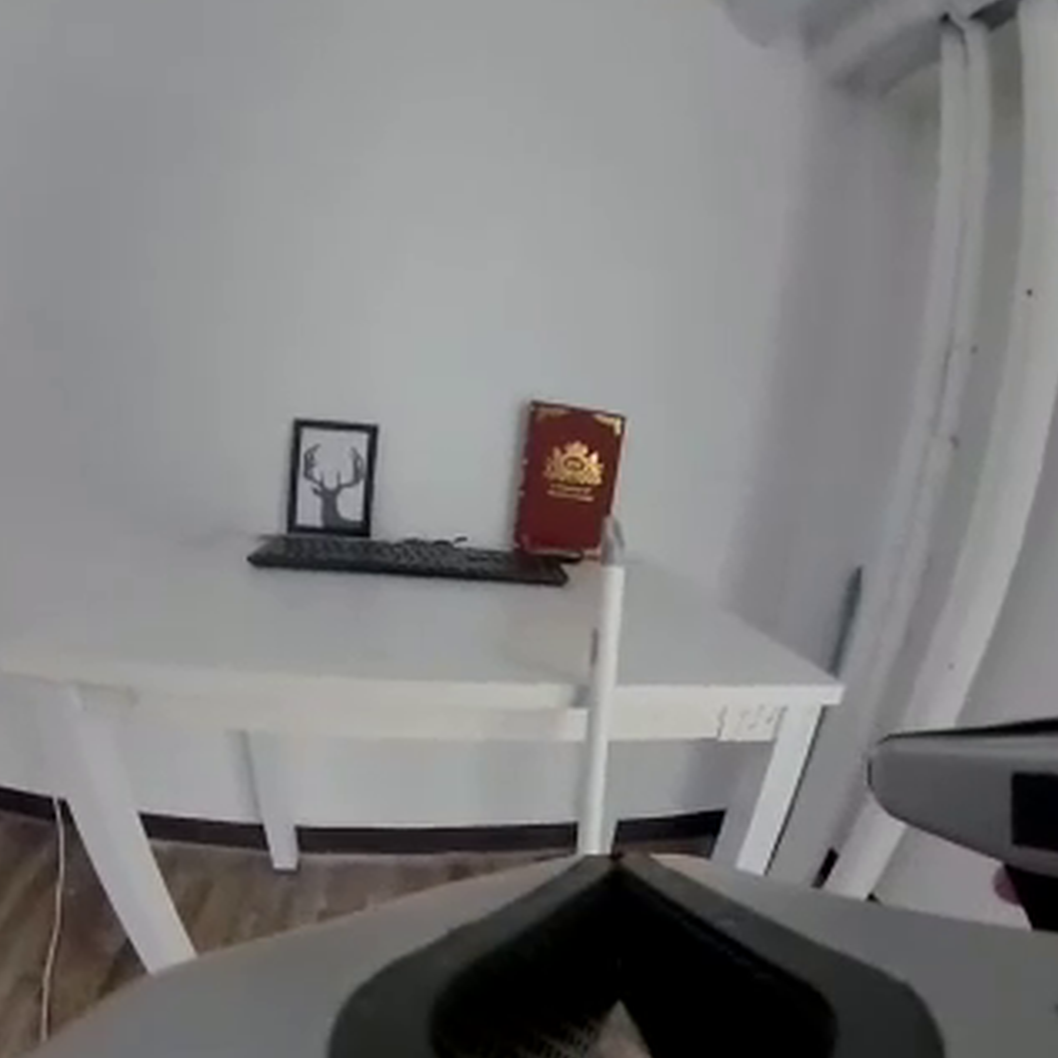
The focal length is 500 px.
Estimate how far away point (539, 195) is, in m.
0.76
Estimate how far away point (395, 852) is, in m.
1.06
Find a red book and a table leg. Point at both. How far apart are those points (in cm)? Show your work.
Red book: at (569, 452), depth ~ 88.7 cm
Table leg: at (752, 826), depth ~ 55.5 cm
Difference in the image plane ~ 58.6 cm
Depth difference = 88.7 - 55.5 = 33.2 cm
Distance = sqrt(difference in the image plane**2 + depth difference**2) = sqrt(58.6**2 + 33.2**2) = 67.4 cm
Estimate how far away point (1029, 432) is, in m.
0.59
